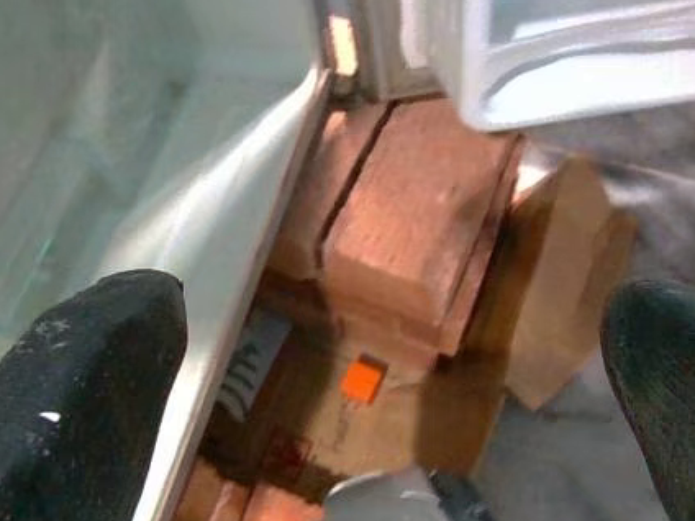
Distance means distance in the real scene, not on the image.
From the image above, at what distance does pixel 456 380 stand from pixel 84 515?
1.706 ft

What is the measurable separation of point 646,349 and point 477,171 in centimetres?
40.7

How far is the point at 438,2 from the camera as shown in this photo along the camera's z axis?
33.9 cm

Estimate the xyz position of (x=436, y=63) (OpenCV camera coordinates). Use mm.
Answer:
(52, -115, 383)

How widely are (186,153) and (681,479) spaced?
15.32 inches

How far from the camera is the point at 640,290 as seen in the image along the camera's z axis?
0.09m

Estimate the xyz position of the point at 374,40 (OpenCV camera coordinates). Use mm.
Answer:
(17, -141, 421)

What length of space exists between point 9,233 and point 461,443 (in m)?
0.36

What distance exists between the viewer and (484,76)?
338 mm

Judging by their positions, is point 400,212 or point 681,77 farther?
point 400,212

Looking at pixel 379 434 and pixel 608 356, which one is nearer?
pixel 608 356

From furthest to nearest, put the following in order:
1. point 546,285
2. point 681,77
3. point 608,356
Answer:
1. point 546,285
2. point 681,77
3. point 608,356

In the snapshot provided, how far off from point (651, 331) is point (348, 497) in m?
0.22

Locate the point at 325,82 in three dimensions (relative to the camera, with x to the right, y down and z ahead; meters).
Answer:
(-0.015, -0.124, 0.460)

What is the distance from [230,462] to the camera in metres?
0.58

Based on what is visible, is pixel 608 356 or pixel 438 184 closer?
pixel 608 356

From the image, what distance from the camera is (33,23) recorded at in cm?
32.0

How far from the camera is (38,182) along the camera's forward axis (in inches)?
13.63

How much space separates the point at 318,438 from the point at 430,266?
224 millimetres

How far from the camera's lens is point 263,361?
0.62 m

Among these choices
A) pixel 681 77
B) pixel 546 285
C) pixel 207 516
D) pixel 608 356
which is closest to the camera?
pixel 608 356

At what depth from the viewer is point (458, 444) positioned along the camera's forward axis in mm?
530

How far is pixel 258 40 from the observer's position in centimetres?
44.2
